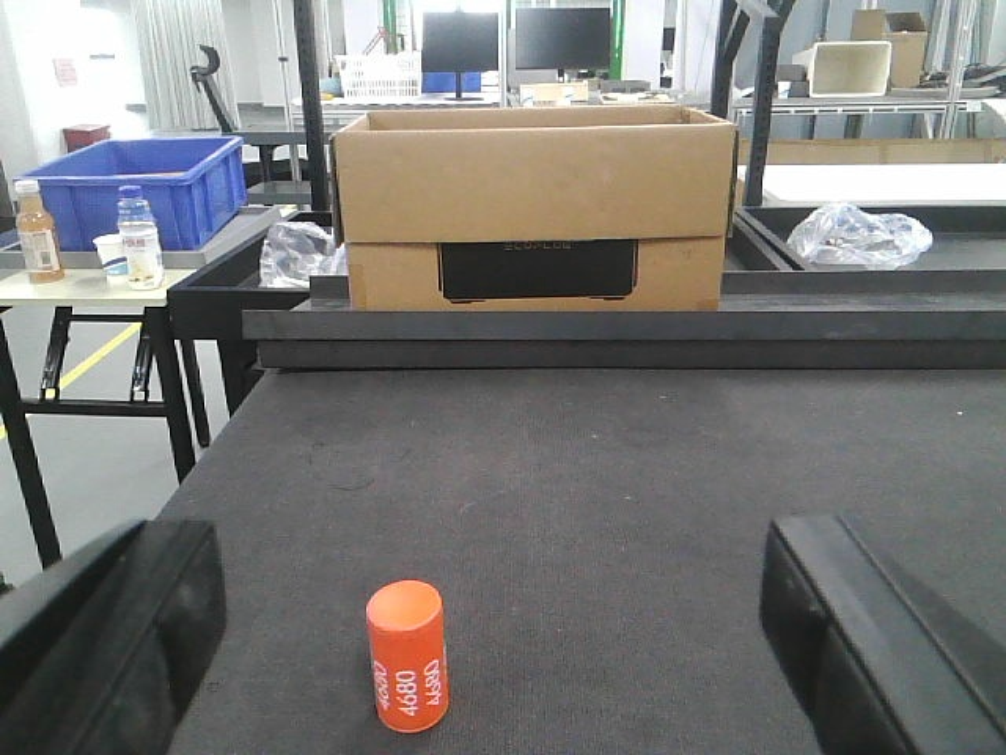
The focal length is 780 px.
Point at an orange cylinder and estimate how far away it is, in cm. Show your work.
Location: (403, 609)
Opposite edges: (371, 659), (445, 654)
Size in the image = sqrt((445 - 371)**2 + (659 - 654)**2) = 74 px
True size ~ 4.3 cm
Distance from the camera = focal length * true size / size in the image = 780 * 4.3 / 74 = 45.3 cm
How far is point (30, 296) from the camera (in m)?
1.43
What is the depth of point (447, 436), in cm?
81.0
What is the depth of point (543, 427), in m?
0.82
